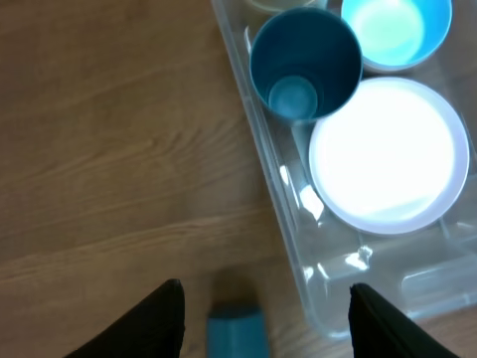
<question>Left/right offset of the separate blue cup seen at (306, 59) with respect to the end effector?
1) left: 1.6 inches
2) right: 1.6 inches</question>
<answer>2</answer>
<question>Distance the end effector must still advance to draw level with the separate blue cup seen at (306, 59)?
1) 22.7 inches
2) 42.5 inches
3) 6.4 inches
4) 12.1 inches</question>
<answer>4</answer>
<question>wrist cam: the separate blue cup seen at (306, 59) above or below the jaws' center line, how far
1) up: 1.4 inches
2) down: 1.4 inches</question>
<answer>1</answer>
